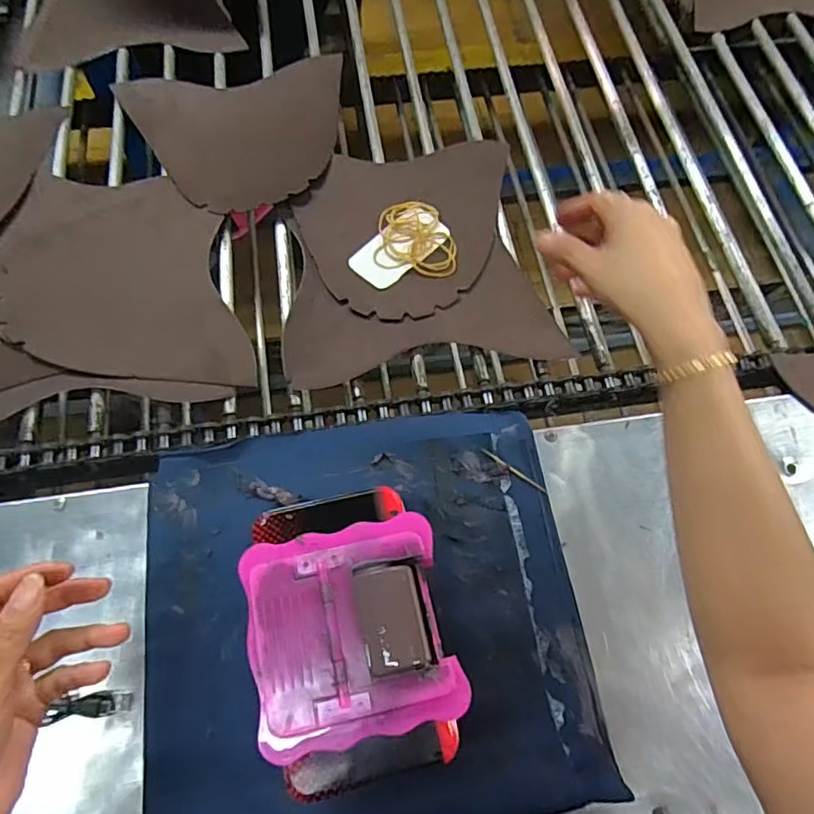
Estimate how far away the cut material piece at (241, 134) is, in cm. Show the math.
Endpoints: (114, 93), (342, 63)
Physical size ≈ 25.5 cm
Apparent size = √((342 − 114)² + (93 − 63)²) = 230 px
Focal length ≈ 590 px
Distance from the camera = focal length × physical size / apparent size = 590 × 25.5 / 230 = 65.4 cm
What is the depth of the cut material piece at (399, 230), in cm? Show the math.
Endpoints: (293, 219), (498, 219)
Physical size ≈ 21.0 cm
Apparent size = 498 − 293 = 205 px
Distance from the camera = focal length × physical size / apparent size = 590 × 21.0 / 205 = 60.4 cm
